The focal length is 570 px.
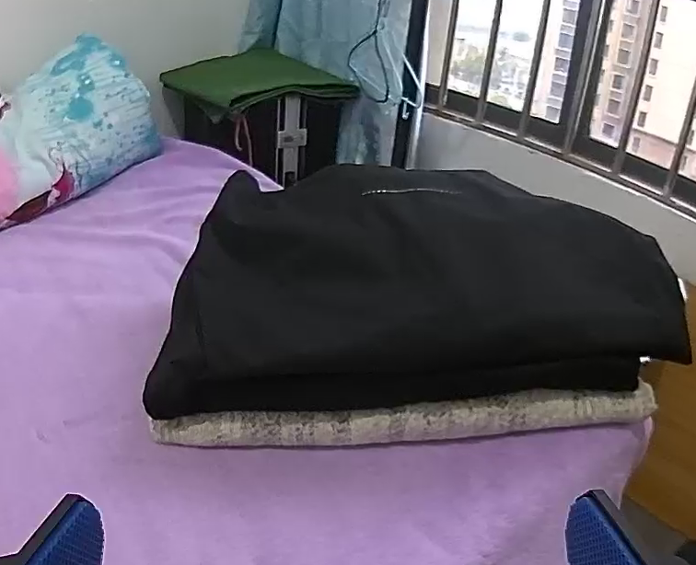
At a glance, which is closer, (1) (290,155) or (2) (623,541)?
(2) (623,541)

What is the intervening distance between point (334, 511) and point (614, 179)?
0.94 meters

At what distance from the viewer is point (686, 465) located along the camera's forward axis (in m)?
1.03

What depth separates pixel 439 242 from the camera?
50.7cm

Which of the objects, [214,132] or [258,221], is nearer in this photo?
[258,221]

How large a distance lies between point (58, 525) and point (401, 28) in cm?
127.9

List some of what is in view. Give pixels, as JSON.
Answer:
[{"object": "folded grey knit", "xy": [404, 419]}, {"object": "folded black garment", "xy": [423, 283]}]

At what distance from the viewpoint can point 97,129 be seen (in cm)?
103.1

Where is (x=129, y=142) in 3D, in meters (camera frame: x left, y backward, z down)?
(0.448, -1.096, -0.300)

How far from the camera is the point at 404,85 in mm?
1252

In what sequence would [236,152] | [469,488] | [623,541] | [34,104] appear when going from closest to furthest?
[623,541], [469,488], [34,104], [236,152]

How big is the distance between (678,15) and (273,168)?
38.24 inches

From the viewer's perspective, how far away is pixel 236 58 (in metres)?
1.50

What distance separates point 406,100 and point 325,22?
1.107 ft

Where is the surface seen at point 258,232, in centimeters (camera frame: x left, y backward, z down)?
(8.2, -52.1, -4.7)

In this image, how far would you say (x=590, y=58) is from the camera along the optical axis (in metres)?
1.08

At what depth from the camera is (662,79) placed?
994 millimetres

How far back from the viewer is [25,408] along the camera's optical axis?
47.0 centimetres
